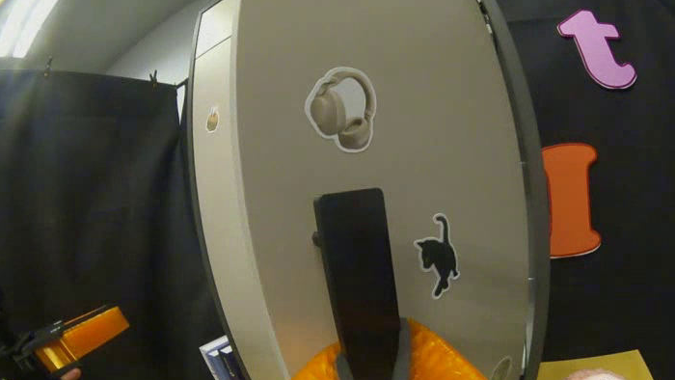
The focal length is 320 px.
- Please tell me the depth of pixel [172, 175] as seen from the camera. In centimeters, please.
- 112.8cm.
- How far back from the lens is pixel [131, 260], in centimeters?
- 86.4cm.
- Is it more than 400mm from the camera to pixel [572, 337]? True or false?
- True.
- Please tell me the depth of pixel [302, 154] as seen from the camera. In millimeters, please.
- 132mm.
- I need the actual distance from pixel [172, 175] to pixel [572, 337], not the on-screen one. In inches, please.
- 58.6in.
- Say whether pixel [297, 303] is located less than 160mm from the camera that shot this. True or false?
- True.
